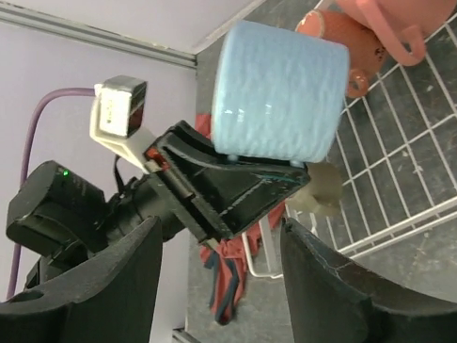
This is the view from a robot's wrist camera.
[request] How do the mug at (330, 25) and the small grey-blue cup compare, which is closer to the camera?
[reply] The small grey-blue cup.
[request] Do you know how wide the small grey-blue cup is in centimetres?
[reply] Roughly 8.5 centimeters.
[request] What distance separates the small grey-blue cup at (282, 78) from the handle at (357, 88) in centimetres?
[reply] Roughly 20.0 centimeters.
